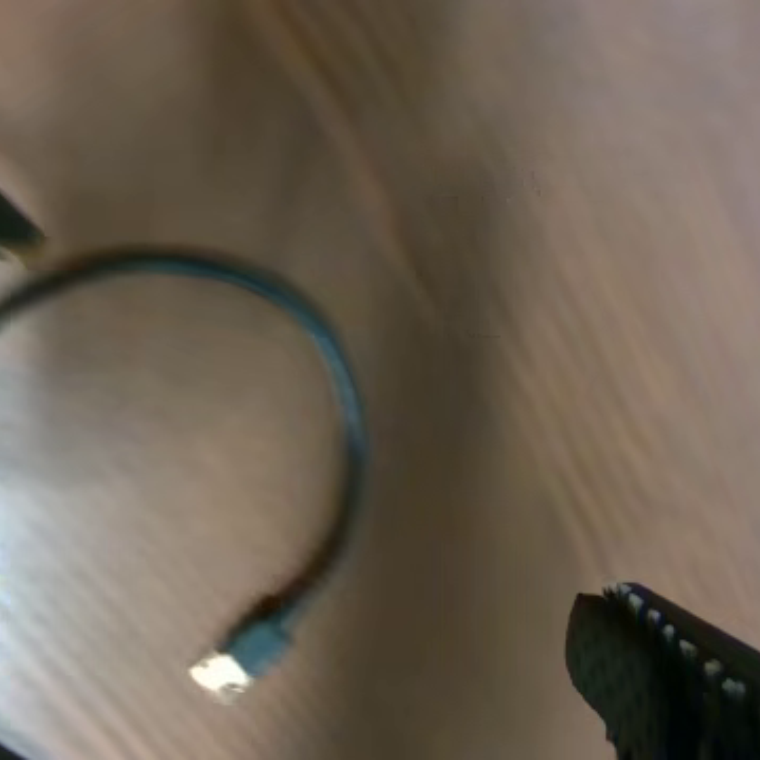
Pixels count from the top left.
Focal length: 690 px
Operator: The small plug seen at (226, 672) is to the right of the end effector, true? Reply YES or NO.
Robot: NO
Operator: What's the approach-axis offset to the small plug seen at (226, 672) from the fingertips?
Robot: ~10.4 cm
